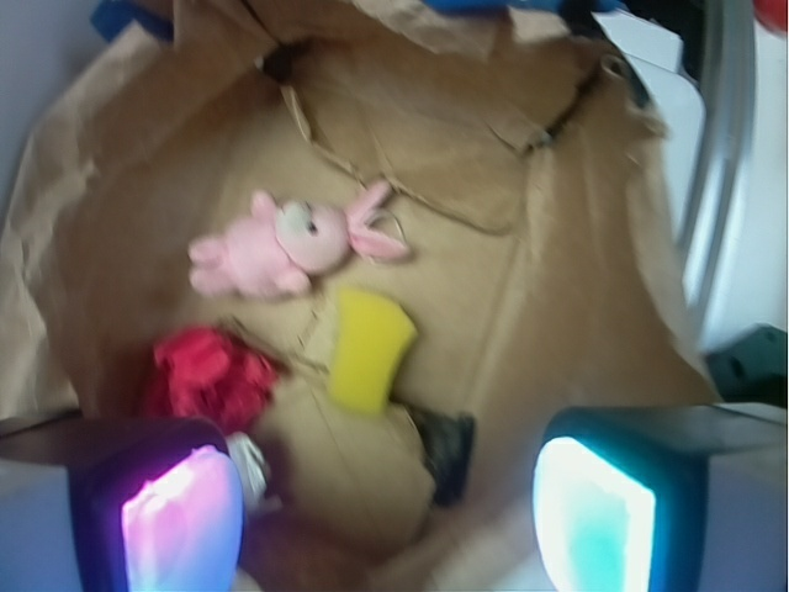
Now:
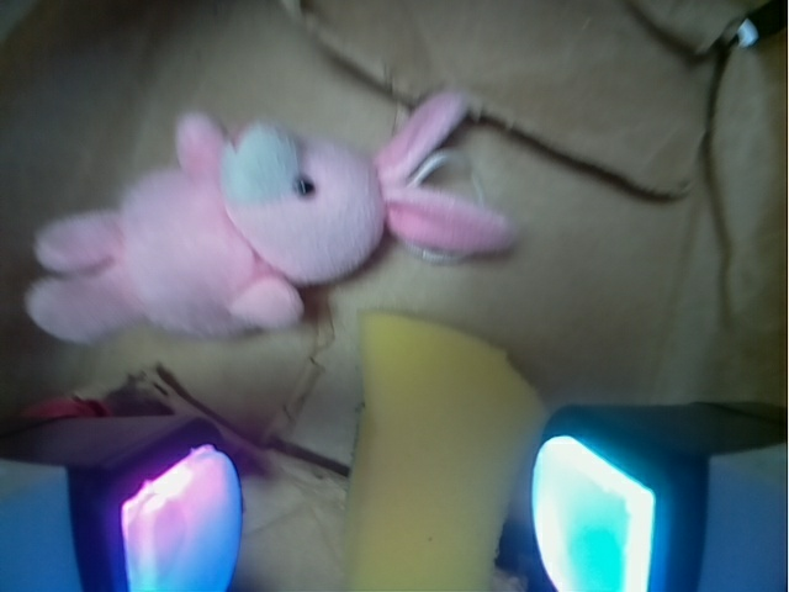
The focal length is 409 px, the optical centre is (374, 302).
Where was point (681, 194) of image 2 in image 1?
[506, 231]
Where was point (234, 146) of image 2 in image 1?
[283, 211]
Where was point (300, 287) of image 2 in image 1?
[309, 275]
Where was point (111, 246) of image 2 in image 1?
[222, 252]
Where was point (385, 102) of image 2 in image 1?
[352, 180]
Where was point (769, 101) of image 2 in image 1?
[554, 180]
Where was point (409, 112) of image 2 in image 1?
[364, 187]
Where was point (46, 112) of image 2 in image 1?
[176, 181]
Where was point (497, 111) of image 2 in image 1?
[405, 189]
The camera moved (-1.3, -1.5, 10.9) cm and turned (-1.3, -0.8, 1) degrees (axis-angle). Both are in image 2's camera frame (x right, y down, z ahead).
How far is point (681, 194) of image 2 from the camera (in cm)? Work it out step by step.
In image 1: (506, 231)
Lens distortion: too large to triangulate
Depth ≈ 11.0 cm
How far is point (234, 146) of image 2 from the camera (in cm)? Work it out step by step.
In image 1: (283, 211)
Lens distortion: small
Corrected for the turn = (283, 211) rotated by (1.3, 0.8, -1) degrees = (287, 203)
Parallax in y = 203 - 146 = 57 px
Pixels from centre = 203 - 302 = -99 px
Depth = (focal length × move down - pixels from centre × move ahead) / parallax = (409 × (-1.5) - (-99) × 10.9) / 57 = (-613.5 - (-1079.1)) / 57 = 465.6 / 57 = 8.2 cm
